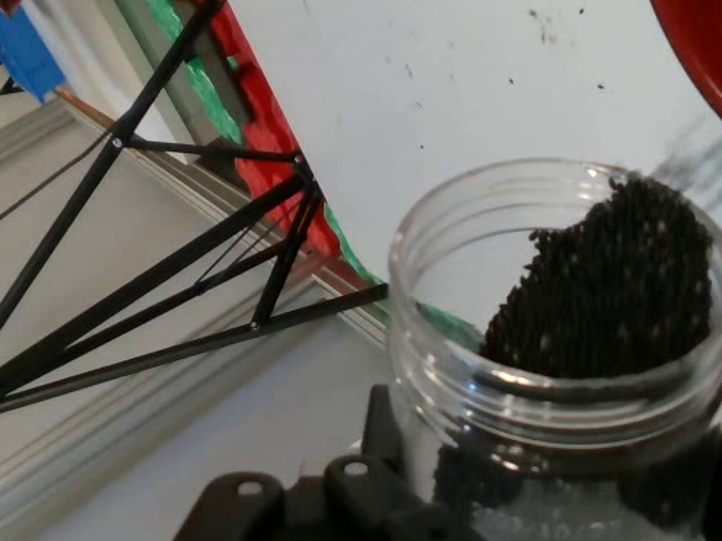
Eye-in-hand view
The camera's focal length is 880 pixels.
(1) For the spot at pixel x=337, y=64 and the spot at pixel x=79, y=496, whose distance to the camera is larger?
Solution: Between the spot at pixel x=337, y=64 and the spot at pixel x=79, y=496, the object deeper in the scene is the spot at pixel x=79, y=496.
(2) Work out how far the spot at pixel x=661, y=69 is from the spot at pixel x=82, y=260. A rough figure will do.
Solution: The Euclidean distance from the spot at pixel x=661, y=69 to the spot at pixel x=82, y=260 measures 151 centimetres.
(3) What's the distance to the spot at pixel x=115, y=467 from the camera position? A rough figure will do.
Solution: In this image, the depth of the spot at pixel x=115, y=467 is roughly 110 centimetres.
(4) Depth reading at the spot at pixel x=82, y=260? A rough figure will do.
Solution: Relative to the camera, the spot at pixel x=82, y=260 sits at a depth of 171 centimetres.
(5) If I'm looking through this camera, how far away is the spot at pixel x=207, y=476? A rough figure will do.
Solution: The image puts the spot at pixel x=207, y=476 at a depth of 104 centimetres.
